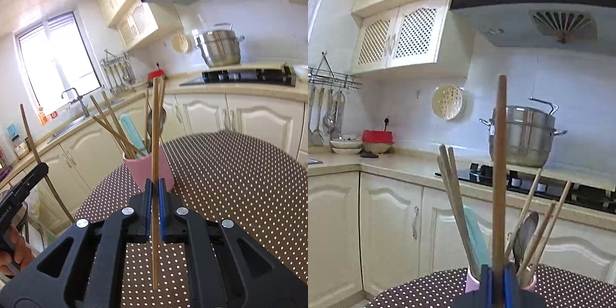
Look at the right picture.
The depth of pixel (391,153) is 1.62 m.
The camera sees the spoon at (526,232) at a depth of 0.29 m.
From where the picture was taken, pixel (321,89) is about 1.35 m away.
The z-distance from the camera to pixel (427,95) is 1.51 m.
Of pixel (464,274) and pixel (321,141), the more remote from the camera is pixel (321,141).
